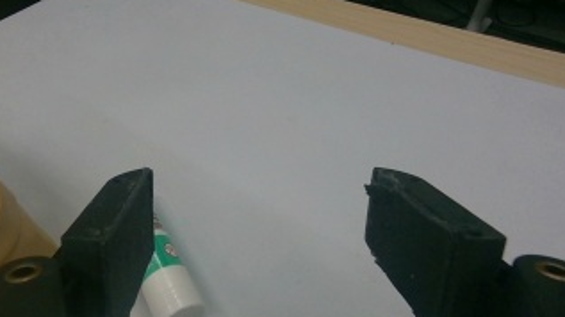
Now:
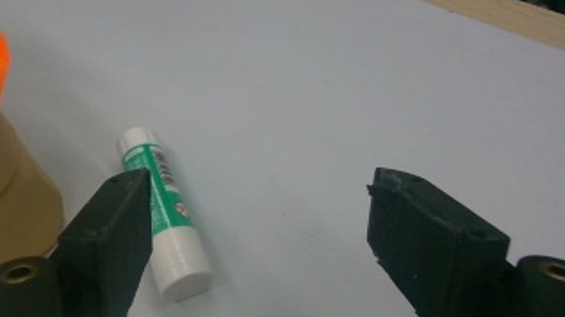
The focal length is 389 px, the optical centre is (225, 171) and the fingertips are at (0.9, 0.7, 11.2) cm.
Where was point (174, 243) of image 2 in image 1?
[166, 281]
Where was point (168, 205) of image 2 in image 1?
[158, 248]
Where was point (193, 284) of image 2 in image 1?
[187, 316]
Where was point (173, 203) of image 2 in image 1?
[163, 245]
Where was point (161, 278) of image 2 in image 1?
[157, 314]
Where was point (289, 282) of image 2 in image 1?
[276, 304]
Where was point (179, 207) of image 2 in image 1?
[168, 248]
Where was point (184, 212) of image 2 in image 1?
[173, 252]
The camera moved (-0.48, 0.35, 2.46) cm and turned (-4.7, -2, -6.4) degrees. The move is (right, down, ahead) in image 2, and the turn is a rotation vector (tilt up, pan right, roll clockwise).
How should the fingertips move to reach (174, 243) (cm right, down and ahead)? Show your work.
In image 1: (166, 281)
Lens distortion: small
With the camera's turn undone = (166, 281) rotated by (4.7, 2, 6.4) degrees = (171, 241)
Shift in x = 171 - 174 = -3 px, too small to triangulate
Estimated depth: about 17.4 cm
Right of the camera = (x - centre x) * depth / focal length = (174 - 225) * 17.4 / 389 = -2.3 cm
Down from the camera = (y - centre y) * depth / focal length = (243 - 171) * 17.4 / 389 = 3.2 cm
Offset = (right, down, depth) - fingertips = (-2.3, 3.2, 17.4) - (0.9, 0.7, 11.2) = (-3.2, 2.5, 6.2) cm
Between the fingers? no
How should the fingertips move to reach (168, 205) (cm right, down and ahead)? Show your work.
In image 1: (158, 248)
Lens distortion: small
With the camera's turn undone = (158, 248) rotated by (4.7, 2, 6.4) degrees = (166, 208)
Shift in y = 208 - 205 = 3 px, too small to triangulate
Estimated depth: about 18.7 cm
Right of the camera = (x - centre x) * depth / focal length = (168 - 225) * 18.7 / 389 = -2.7 cm
Down from the camera = (y - centre y) * depth / focal length = (205 - 171) * 18.7 / 389 = 1.6 cm
Offset = (right, down, depth) - fingertips = (-2.7, 1.6, 18.7) - (0.9, 0.7, 11.2) = (-3.6, 0.9, 7.5) cm
Between the fingers? no
